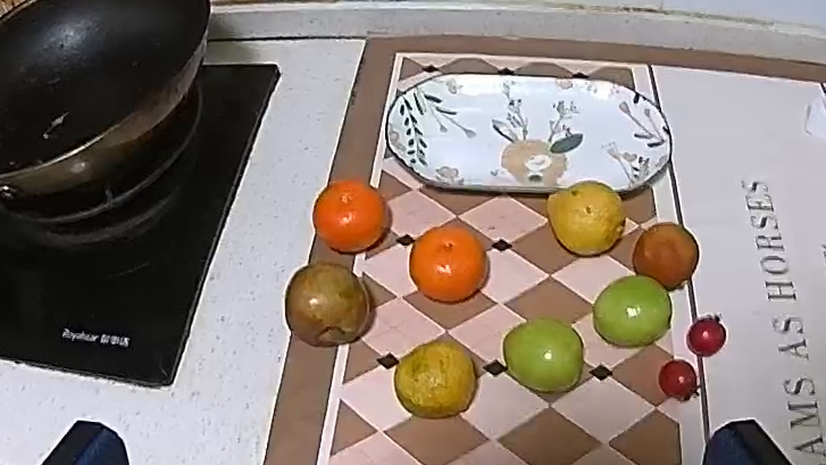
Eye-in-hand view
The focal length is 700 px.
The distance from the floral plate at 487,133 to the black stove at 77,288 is 42 cm.
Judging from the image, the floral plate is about 28 cm long.
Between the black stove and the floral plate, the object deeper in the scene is the floral plate.
